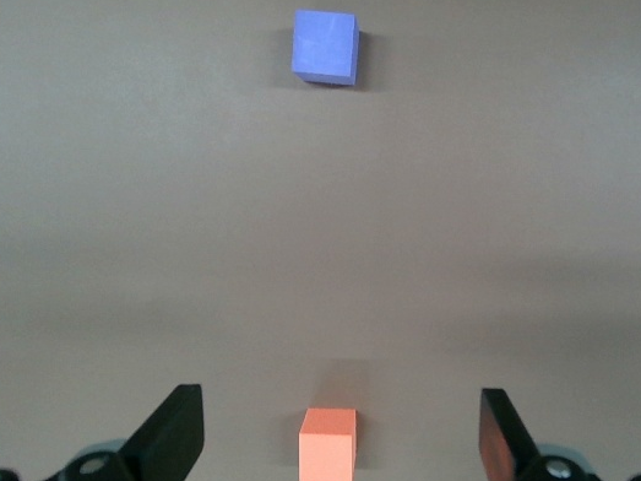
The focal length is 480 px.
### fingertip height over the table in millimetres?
391

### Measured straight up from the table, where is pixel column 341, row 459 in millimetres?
54

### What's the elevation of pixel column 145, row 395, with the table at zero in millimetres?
0

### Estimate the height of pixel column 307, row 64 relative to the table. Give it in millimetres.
58

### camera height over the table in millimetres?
544

